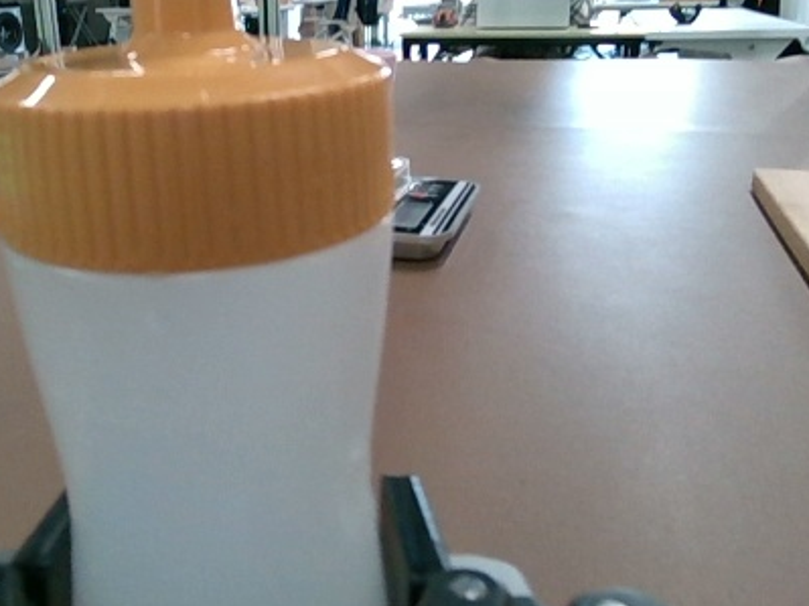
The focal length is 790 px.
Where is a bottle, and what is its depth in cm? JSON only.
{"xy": [191, 175], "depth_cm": 7.6}
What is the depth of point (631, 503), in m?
0.258
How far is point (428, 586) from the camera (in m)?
0.116
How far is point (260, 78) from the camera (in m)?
0.079
